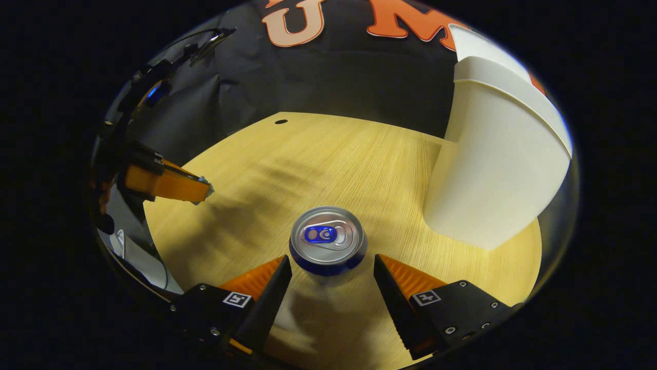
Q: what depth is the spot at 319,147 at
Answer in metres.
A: around 0.384 metres
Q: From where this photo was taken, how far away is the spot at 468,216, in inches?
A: around 5.9 inches
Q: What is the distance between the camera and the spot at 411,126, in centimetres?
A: around 47.5 centimetres
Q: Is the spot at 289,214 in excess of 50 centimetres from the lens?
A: no
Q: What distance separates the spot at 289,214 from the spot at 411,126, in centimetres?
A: around 50.1 centimetres
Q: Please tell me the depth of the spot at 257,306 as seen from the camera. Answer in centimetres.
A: around 6.4 centimetres
